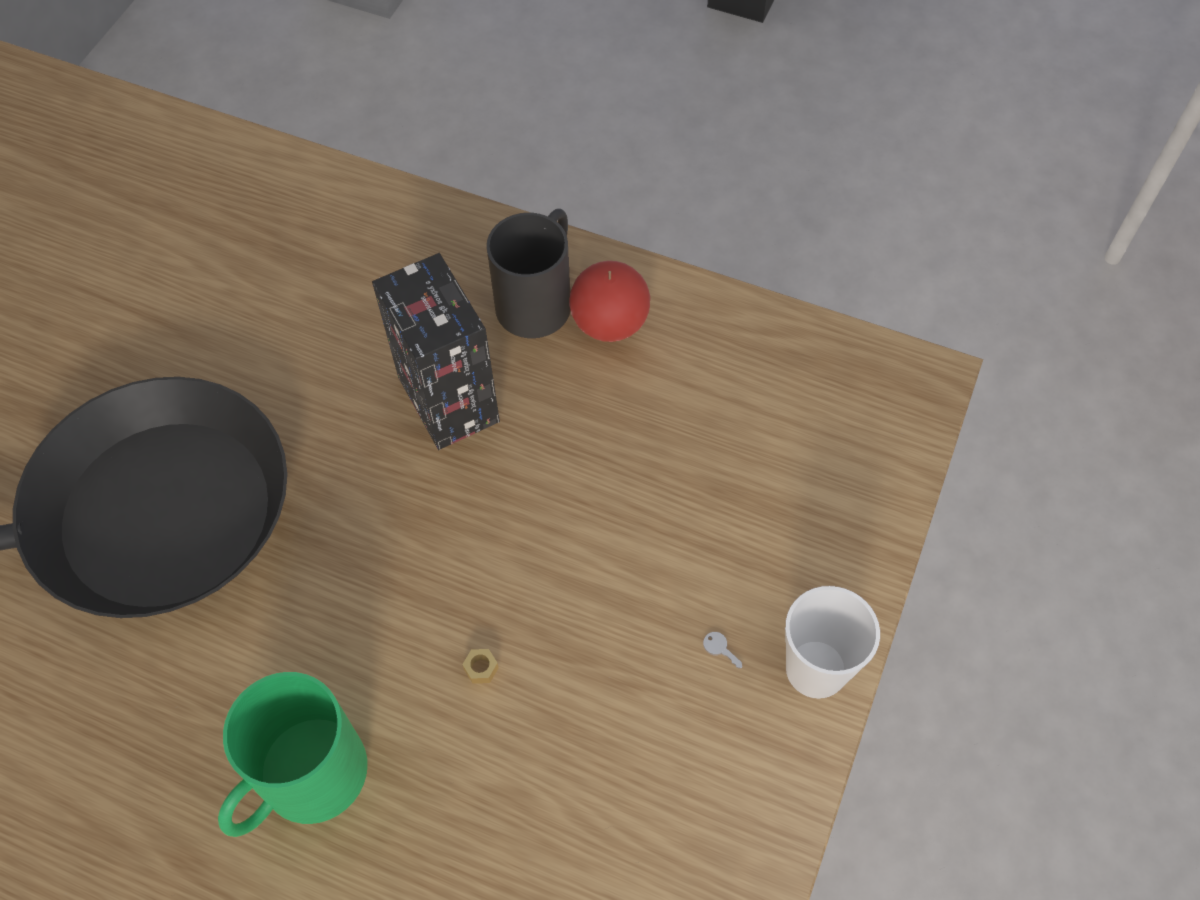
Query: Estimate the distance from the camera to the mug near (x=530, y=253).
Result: 124.3 cm.
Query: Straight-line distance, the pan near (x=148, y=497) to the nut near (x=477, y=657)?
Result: 34.7 cm.
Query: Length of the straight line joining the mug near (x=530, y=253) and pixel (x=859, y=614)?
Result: 48.5 cm.
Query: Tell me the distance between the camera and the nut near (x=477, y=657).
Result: 107.4 cm.
